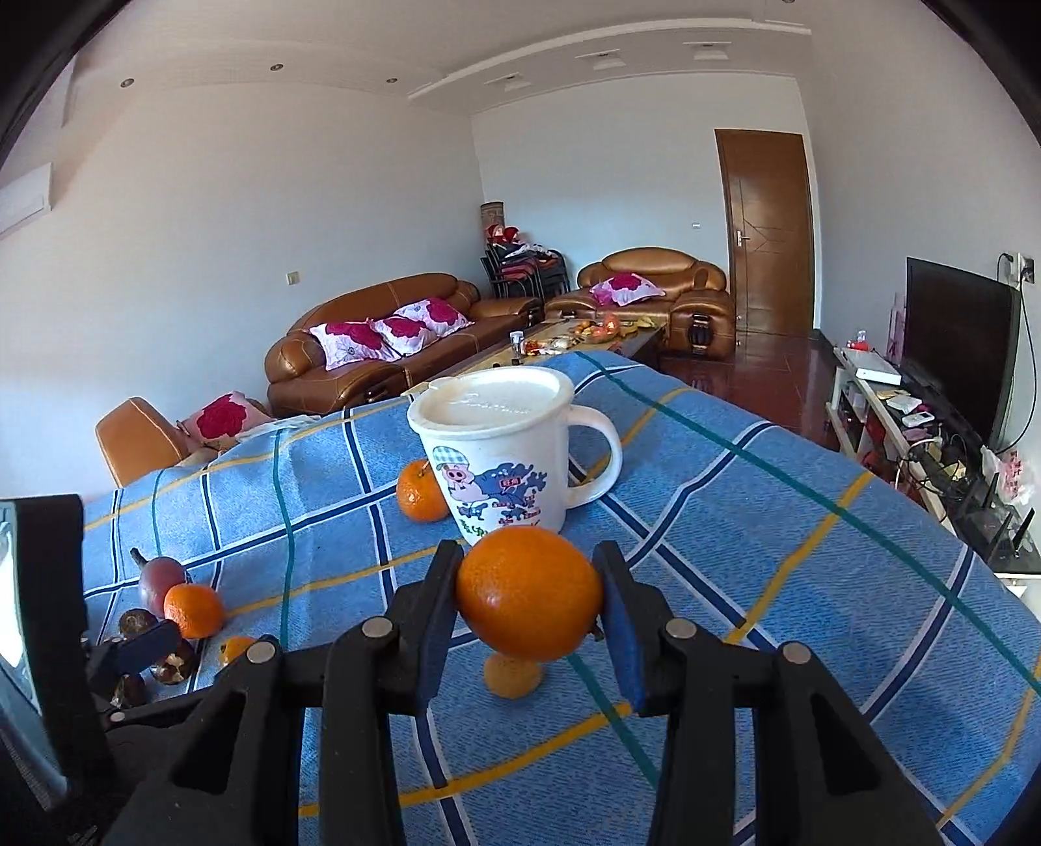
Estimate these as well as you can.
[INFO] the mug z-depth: 7.7 inches.
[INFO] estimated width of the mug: 4.0 inches.
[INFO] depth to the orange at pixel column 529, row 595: 3.5 inches.
